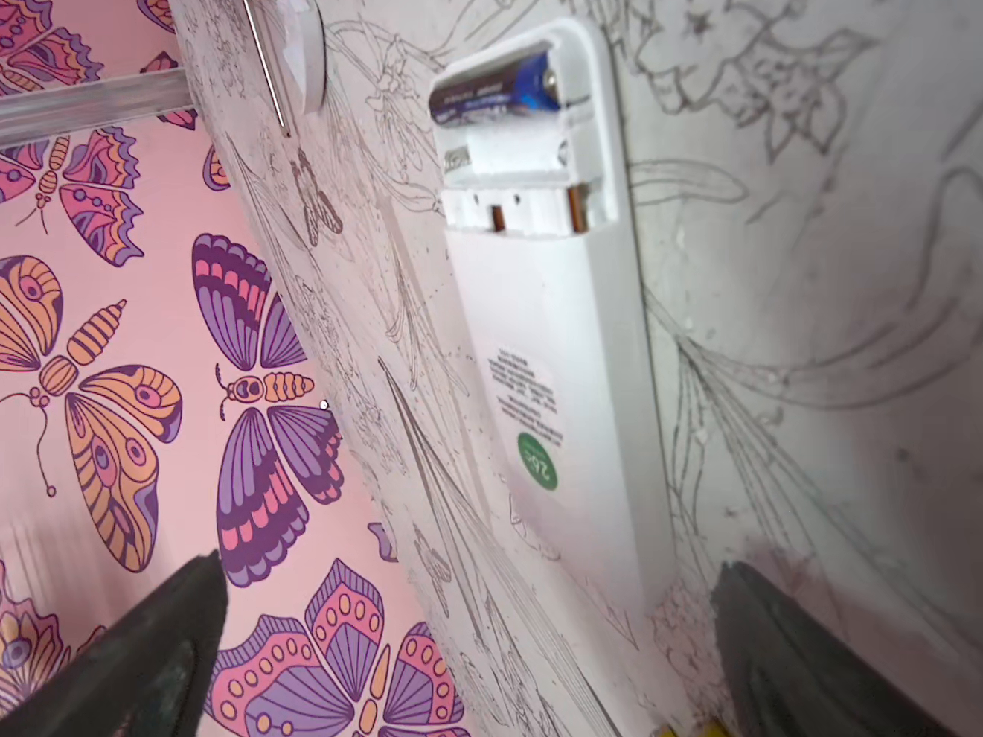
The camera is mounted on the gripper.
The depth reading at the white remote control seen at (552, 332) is 10.7 centimeters.
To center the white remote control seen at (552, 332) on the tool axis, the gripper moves 1.9 centimeters to the right and 3.5 centimeters up.
